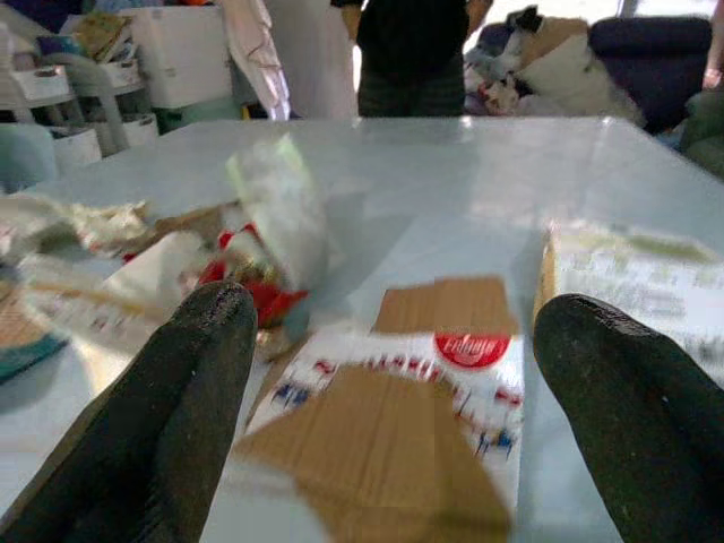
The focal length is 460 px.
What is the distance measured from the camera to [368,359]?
0.741 ft

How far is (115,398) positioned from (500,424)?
165 mm

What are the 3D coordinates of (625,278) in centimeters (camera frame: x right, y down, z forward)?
(15.4, 0.6, 26.8)

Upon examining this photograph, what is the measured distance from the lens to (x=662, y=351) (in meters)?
0.072

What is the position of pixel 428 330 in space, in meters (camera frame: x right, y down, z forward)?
(0.033, 0.031, 0.232)

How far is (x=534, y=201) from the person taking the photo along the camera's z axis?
44.0cm

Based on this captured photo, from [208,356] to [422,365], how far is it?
0.157m

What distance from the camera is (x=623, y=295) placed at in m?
0.259

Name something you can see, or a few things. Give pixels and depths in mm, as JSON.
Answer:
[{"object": "red logo", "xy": [472, 350], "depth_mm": 215}]

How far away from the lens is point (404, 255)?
0.344 m

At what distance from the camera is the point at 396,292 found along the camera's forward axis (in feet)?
0.863

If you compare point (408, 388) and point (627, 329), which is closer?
point (627, 329)

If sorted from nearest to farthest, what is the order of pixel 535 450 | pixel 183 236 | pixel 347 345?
1. pixel 535 450
2. pixel 347 345
3. pixel 183 236

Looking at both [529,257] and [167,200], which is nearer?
[529,257]

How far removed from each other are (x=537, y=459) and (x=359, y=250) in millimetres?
206

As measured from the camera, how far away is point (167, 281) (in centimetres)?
27.4

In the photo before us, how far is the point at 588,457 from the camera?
0.082 meters

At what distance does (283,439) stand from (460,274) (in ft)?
0.578
